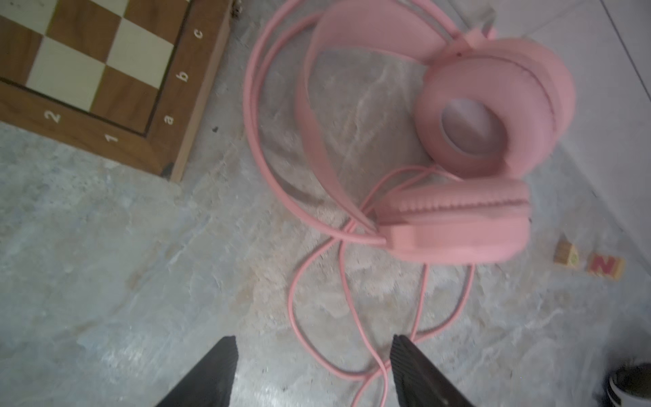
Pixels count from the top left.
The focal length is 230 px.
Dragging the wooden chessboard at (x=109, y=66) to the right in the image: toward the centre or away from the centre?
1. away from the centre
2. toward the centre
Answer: 2
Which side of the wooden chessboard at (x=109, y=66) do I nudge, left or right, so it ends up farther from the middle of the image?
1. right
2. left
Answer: 1
